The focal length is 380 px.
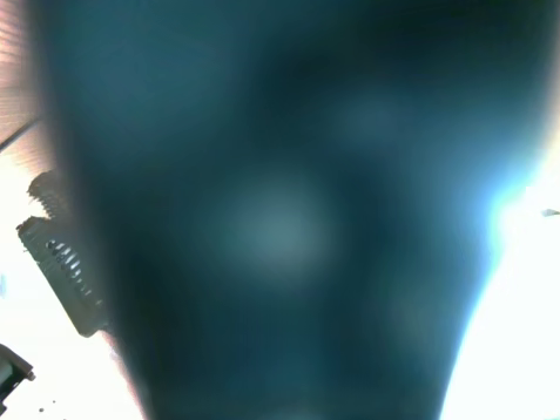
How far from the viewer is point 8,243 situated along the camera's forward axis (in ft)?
2.119

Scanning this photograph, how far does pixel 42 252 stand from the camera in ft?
0.759

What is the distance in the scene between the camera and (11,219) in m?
0.558

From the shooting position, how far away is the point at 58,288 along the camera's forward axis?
0.238m

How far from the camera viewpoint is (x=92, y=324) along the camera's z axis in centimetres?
24.7
